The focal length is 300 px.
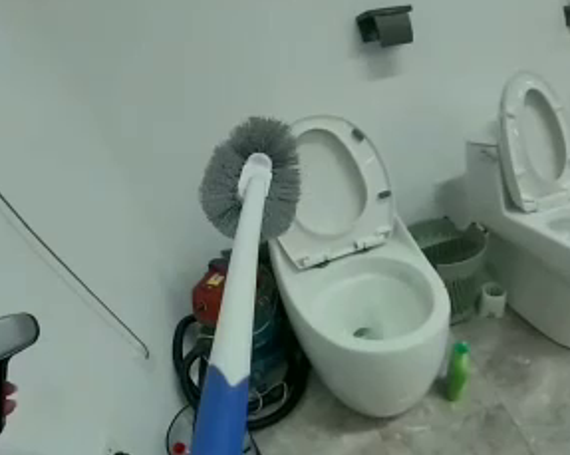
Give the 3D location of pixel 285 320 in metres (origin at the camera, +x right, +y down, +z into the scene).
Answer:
(0.008, 0.350, 1.116)

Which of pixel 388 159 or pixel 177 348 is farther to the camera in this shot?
pixel 388 159

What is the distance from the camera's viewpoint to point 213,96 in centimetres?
110.2

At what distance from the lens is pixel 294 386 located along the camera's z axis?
981 millimetres

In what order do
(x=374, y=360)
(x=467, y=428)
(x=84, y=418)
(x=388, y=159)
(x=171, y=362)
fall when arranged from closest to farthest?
(x=84, y=418) < (x=374, y=360) < (x=467, y=428) < (x=171, y=362) < (x=388, y=159)

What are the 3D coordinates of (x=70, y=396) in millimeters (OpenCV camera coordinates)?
(-424, 319, 430)

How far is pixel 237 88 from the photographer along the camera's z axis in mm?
1107

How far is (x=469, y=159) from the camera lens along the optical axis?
3.727 ft

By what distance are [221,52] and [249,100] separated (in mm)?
196

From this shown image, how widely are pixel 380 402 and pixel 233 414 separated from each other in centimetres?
77.7

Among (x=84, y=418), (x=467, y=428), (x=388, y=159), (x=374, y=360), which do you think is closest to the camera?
(x=84, y=418)

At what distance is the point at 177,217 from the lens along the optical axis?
1236 millimetres

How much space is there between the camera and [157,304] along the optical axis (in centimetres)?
102.0

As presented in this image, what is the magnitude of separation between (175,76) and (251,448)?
1300 millimetres

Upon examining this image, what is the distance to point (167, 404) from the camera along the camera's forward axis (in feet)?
2.515

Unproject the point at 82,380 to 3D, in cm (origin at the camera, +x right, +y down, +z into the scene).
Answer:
(-42.8, 30.9, 48.3)

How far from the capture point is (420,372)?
0.640m

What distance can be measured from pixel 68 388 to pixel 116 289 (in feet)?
1.275

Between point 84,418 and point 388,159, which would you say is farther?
point 388,159

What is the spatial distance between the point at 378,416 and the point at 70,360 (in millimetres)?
839

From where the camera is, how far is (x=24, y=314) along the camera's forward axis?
157 mm

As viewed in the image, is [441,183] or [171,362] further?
[441,183]

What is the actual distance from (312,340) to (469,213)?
0.903 metres
